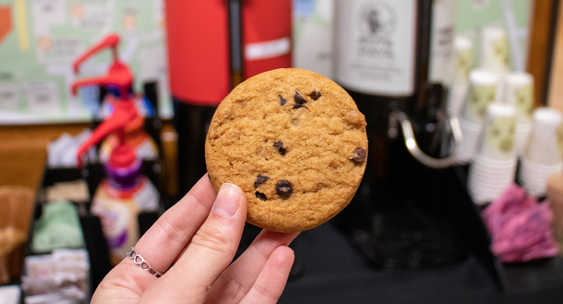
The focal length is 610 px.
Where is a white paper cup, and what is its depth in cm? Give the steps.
Location: (498, 133)
Edge pixels: (495, 160), (502, 103)
Size in the image = √((502 - 495)² + (160 - 103)²) = 57 px
True size ≈ 9.5 cm
Depth = focal length · true size / size in the image = 610 · 9.5 / 57 = 101.7 cm
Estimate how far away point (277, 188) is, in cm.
72.8
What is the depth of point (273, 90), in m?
0.728
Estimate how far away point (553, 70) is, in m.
1.354
